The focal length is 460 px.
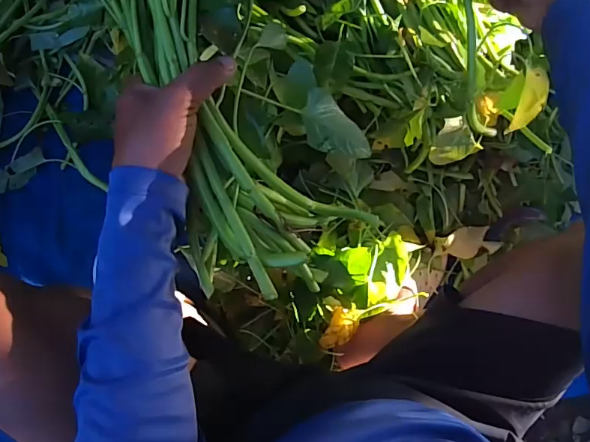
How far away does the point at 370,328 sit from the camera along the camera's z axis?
2.282 ft

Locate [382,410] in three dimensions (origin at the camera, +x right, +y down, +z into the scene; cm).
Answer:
(6.9, 15.4, 34.8)

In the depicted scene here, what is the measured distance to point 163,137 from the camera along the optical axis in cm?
32.0

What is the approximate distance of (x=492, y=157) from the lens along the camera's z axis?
28.34 inches

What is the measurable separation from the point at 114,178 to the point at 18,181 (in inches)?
20.17

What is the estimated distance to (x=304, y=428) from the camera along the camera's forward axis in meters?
0.336

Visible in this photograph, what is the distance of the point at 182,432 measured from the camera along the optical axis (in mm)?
324

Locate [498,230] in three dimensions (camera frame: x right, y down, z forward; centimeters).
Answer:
(37.9, 1.4, 80.5)

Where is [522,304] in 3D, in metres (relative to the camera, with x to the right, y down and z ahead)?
(0.248, 0.089, 0.457)

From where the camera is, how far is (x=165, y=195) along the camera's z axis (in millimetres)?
326

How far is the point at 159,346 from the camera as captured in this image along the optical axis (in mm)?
319

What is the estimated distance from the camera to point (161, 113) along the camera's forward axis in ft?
1.060

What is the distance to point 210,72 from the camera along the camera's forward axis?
0.349 meters
